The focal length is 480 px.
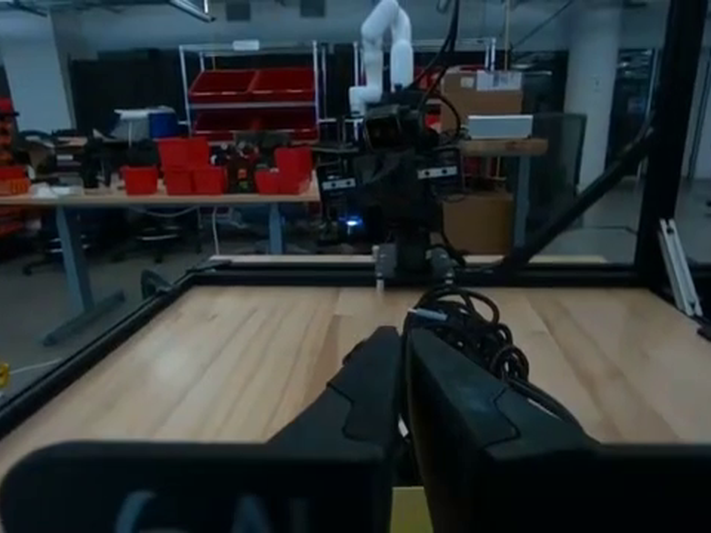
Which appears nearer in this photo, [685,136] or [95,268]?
[685,136]

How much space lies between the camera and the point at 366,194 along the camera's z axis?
601 millimetres

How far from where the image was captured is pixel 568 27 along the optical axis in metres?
4.770

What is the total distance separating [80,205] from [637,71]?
5200 millimetres

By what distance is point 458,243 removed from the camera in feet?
8.022

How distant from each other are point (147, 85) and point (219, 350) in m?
5.595

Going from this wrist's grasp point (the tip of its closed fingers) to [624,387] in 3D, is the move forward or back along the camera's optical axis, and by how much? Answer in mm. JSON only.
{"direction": "forward", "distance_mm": 360}

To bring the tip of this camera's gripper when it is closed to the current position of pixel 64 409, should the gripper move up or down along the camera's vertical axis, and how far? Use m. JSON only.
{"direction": "down", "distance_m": 0.116}

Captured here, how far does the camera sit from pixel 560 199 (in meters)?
2.876

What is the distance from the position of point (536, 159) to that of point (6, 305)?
11.686 feet

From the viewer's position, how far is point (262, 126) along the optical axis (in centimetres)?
465.9

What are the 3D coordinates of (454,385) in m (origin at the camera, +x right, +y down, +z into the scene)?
(0.016, 0.019, 0.076)

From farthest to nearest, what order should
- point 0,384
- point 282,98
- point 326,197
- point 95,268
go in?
point 282,98, point 95,268, point 0,384, point 326,197

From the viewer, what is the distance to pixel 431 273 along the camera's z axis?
76.7cm

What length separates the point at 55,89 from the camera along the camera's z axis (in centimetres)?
537.6

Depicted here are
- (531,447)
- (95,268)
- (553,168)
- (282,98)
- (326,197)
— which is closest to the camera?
(531,447)

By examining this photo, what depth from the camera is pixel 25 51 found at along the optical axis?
208.31 inches

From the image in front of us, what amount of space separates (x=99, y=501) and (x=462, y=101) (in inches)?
105.02

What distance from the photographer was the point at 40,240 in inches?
180.05

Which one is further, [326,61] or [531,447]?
[326,61]

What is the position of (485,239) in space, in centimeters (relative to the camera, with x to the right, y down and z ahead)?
(66.2, -13.9, 243.3)

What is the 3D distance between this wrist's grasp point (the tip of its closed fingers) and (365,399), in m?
0.040

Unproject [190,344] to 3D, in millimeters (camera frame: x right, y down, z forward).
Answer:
(-202, 96, 591)

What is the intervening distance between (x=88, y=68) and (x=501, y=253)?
5127 mm

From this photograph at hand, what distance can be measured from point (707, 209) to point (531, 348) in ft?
19.473

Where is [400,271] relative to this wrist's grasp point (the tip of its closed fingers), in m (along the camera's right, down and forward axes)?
(0.061, -0.012, 0.665)
